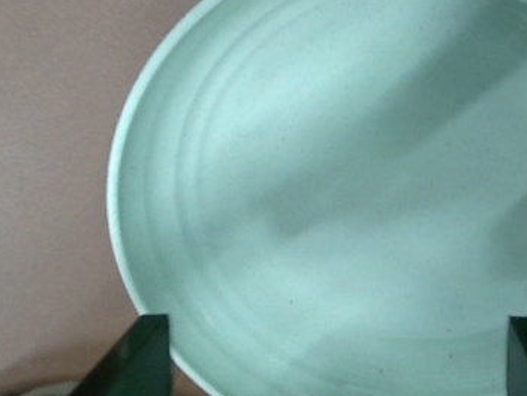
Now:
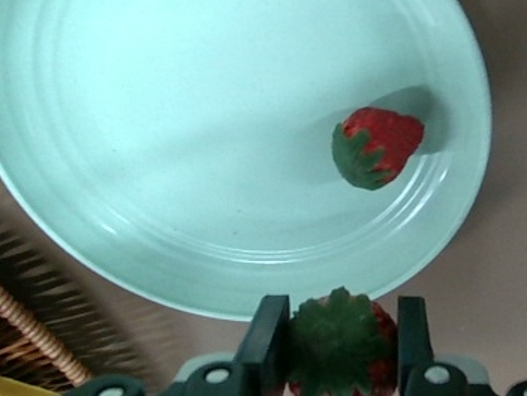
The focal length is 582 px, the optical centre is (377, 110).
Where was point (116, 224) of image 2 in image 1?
[310, 382]
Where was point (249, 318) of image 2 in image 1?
out of view
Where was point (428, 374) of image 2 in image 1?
on the gripper
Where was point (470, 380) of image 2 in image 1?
on the gripper
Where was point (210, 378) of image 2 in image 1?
on the gripper
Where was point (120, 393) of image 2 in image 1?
on the gripper
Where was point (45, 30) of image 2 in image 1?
[186, 192]
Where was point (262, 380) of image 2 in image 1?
on the gripper
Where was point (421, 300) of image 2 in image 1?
on the gripper
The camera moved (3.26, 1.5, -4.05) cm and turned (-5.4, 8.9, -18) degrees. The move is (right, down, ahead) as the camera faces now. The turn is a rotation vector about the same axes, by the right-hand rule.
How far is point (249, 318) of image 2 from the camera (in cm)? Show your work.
Same point in image 1: out of view, so can't triangulate
Estimated depth: about 26.4 cm
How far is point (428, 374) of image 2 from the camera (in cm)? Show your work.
Same point in image 1: it moves with the camera, so can't triangulate
Estimated depth: about 11.7 cm
